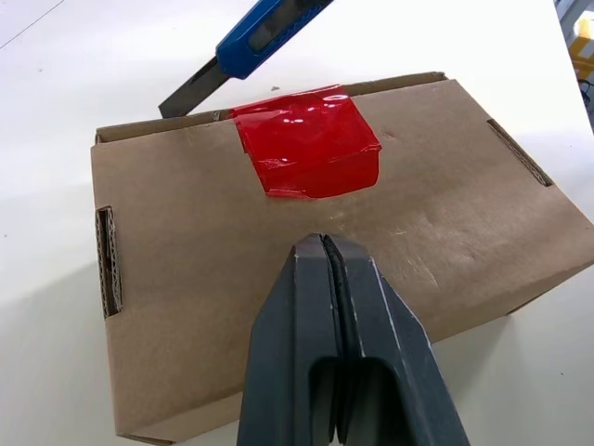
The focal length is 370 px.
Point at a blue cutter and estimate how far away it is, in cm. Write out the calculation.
Location: (273, 20)
Endpoints: (227, 35), (255, 67)
Apparent size = √((255 - 227)² + (67 - 35)²) = 43 px
True size ≈ 1.3 cm
Depth = focal length · true size / apparent size = 370 · 1.3 / 43 = 11.2 cm
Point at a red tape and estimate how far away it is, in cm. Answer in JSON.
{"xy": [312, 148], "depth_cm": 12.7}
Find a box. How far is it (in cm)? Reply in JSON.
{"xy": [465, 225], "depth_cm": 11.7}
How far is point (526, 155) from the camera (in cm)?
13.7
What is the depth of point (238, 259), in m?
0.104
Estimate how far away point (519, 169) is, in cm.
13.3
